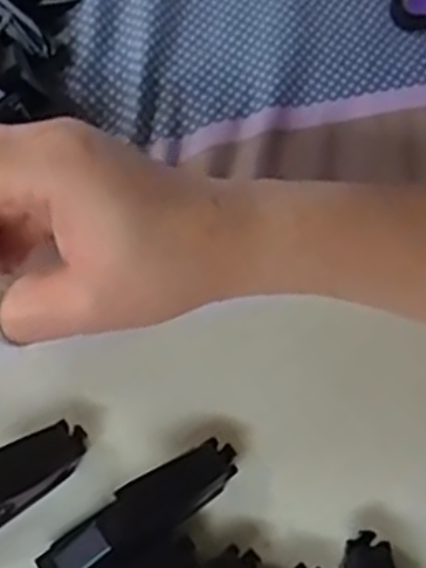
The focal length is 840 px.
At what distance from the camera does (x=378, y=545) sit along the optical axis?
29.8cm

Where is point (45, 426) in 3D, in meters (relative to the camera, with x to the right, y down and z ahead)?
(-0.062, 0.053, 0.315)

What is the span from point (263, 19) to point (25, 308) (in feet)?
0.77

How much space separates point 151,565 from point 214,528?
0.100ft

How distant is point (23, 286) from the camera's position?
264 millimetres

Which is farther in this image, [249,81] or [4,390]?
[249,81]

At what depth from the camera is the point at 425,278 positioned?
0.35m

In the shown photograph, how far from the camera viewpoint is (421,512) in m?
0.31

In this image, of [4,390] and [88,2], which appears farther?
[88,2]

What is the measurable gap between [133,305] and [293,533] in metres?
0.11

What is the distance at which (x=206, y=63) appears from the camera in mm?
408

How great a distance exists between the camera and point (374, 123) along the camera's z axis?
1.281ft

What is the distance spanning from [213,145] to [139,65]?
0.197ft

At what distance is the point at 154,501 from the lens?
0.29 metres

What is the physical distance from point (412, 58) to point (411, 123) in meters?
0.05

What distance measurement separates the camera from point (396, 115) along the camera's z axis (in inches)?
15.50

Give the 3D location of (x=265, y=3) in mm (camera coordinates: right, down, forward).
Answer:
(27, -147, 433)

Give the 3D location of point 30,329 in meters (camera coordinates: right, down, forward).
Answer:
(-0.057, 0.014, 0.263)

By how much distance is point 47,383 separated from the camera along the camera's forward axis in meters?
0.32

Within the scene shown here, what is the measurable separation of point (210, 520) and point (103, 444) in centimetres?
4.8
